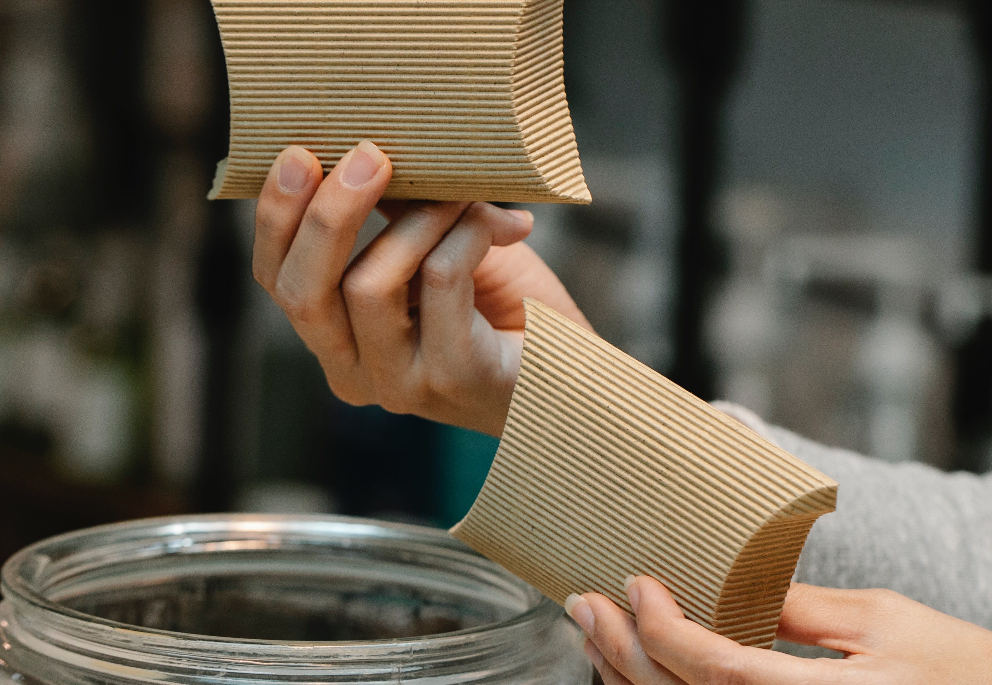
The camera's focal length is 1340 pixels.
Going straight from the corrugated cardboard box at (639,488) to pixel (659,552) covers two centimetres.
The corrugated cardboard box at (639,488) appears at a camera distance of thirty-nine centimetres.
The distance from the camera to pixel (426,589) is fifty centimetres.
Compared with pixel (543,152), pixel (392,540) is farther from the lens by nine centimetres.
Pixel (543,152) lies at a distance from pixel (392,540) of about seventeen centimetres.
Measured from the camera, pixel (659,552) is thirty-nine centimetres away.
